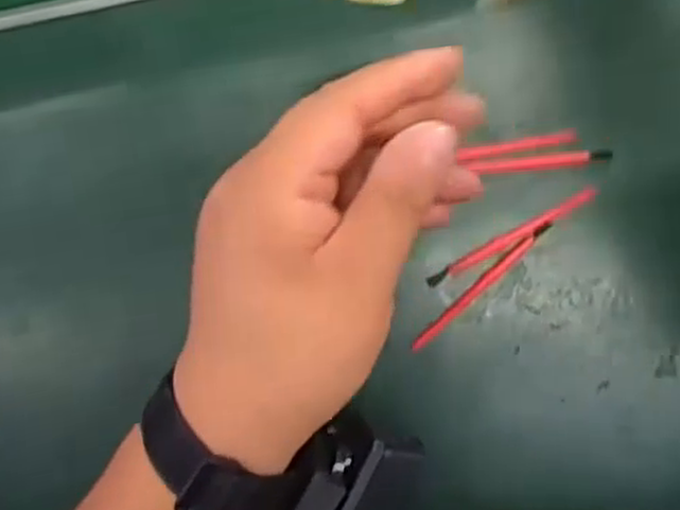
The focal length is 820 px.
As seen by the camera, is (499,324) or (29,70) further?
(29,70)

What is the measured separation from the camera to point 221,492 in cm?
26.5

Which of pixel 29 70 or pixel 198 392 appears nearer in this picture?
pixel 198 392

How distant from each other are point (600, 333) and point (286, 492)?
0.167 meters

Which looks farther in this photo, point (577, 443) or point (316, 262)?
point (577, 443)

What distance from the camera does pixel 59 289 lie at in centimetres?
46.8

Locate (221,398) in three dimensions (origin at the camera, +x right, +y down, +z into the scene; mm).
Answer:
(-39, 47, 267)

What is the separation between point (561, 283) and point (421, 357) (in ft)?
0.232

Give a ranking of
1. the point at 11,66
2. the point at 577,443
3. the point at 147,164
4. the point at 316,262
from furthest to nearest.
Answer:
the point at 147,164 > the point at 11,66 > the point at 577,443 > the point at 316,262

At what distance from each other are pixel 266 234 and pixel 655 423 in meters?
0.207

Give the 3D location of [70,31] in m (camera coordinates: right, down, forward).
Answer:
(-0.149, -0.123, 0.458)

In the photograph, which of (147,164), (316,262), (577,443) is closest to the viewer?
(316,262)

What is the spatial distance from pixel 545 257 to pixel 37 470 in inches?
11.67

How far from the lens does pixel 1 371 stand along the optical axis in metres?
0.433

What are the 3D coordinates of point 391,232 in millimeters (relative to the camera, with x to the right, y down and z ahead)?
(17, -7, 267)

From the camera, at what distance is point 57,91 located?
46.1 centimetres

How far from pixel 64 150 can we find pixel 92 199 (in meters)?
0.033

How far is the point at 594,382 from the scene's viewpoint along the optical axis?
1.194ft

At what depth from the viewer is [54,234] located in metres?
0.464

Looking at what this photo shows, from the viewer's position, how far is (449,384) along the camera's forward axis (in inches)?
14.26

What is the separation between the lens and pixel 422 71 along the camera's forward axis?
27.9cm

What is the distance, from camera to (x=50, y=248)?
18.20 inches

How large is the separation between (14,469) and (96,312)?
103 mm
